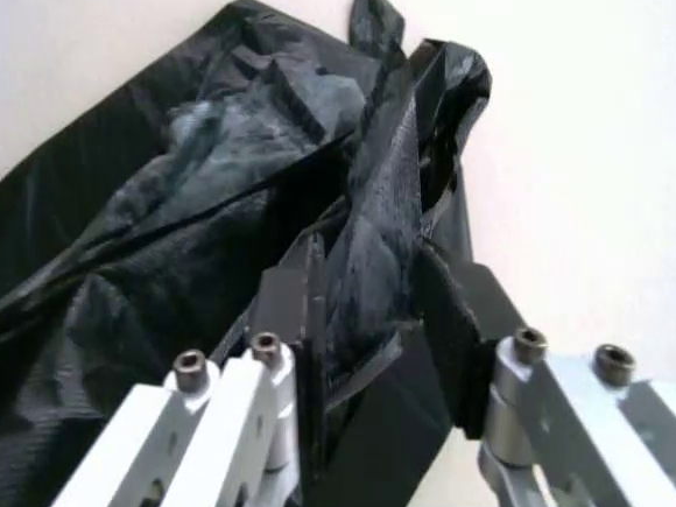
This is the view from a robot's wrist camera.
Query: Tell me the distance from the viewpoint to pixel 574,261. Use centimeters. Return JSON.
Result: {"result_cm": 37.1}
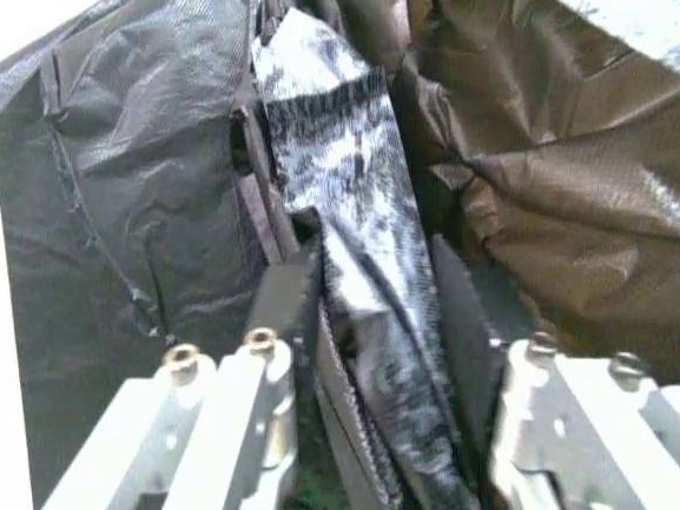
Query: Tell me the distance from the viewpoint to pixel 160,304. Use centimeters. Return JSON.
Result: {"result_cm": 20.0}
